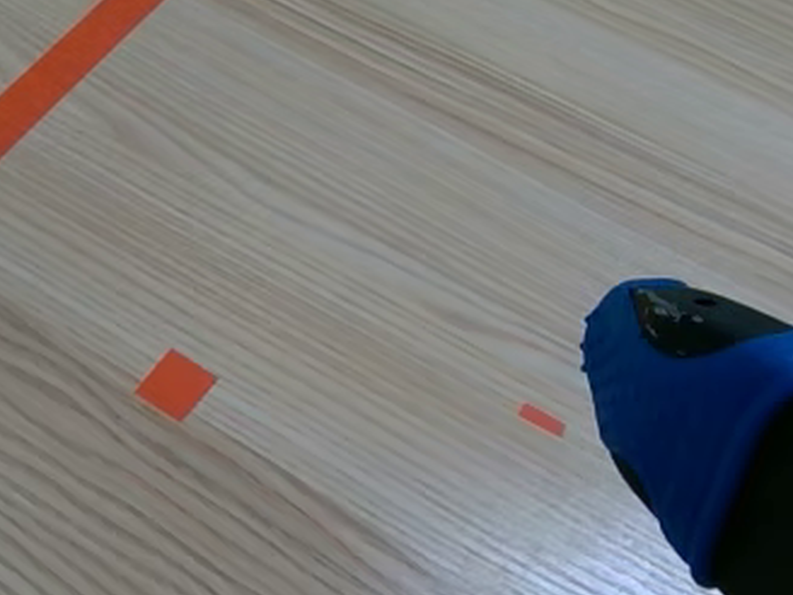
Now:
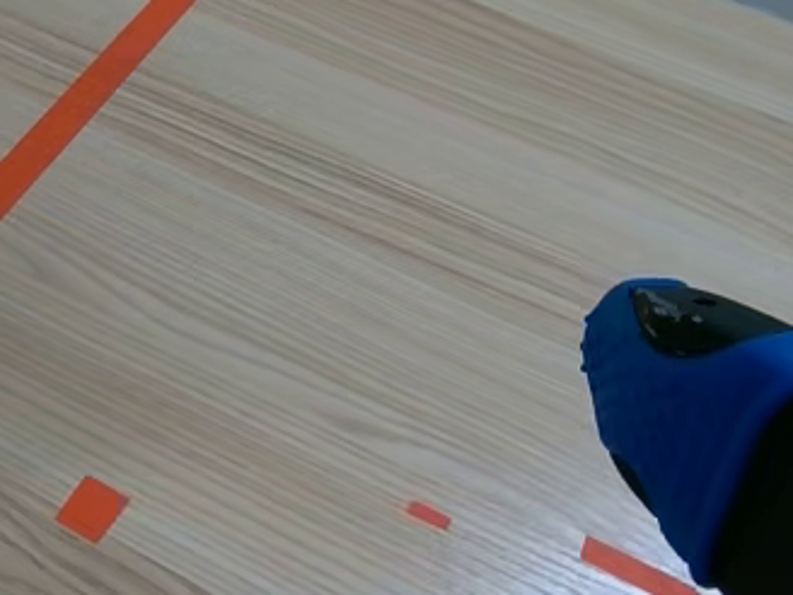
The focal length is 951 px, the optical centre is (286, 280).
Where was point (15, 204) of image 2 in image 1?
[98, 64]
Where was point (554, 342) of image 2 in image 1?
[675, 251]
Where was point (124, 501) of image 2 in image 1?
[211, 380]
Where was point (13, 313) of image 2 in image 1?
[94, 175]
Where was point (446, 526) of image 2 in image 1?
[560, 432]
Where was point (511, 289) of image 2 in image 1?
[629, 194]
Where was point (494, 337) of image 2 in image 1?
[611, 242]
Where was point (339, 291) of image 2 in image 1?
[446, 181]
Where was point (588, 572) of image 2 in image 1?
hidden
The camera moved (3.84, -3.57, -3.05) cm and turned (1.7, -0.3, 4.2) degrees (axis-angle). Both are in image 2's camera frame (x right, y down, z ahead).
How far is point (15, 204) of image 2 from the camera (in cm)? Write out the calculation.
Same point in image 1: (98, 64)
Lens distortion: small
Corrected for the turn = (98, 64) rotated by (-1.7, 0.3, -4.2) degrees = (90, 108)
Shift in y = 108 - 204 = -96 px
Pixels from centre = 108 - 280 = -172 px
Depth = (focal length * move down - pixels from centre * move ahead) / shift = (951 * (-3.57) - (-172) * (-3.05)) / (-96) = (-3395.07 - 524.6) / (-96) = -3919.67 / (-96) = 40.8 cm
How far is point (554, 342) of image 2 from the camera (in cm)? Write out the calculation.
Same point in image 1: (675, 251)
Lens distortion: small
Corrected for the turn = (675, 251) rotated by (-1.7, 0.3, -4.2) degrees = (678, 251)
Shift in x = 678 - 554 = 124 px
Pixels from centre = 678 - 286 = 392 px
Depth = (focal length * move right - pixels from centre * move ahead) / shift = (951 * 3.84 - 392 * (-3.05)) / 124 = (3651.84 - (-1195.6)) / 124 = 4847.44 / 124 = 39.1 cm
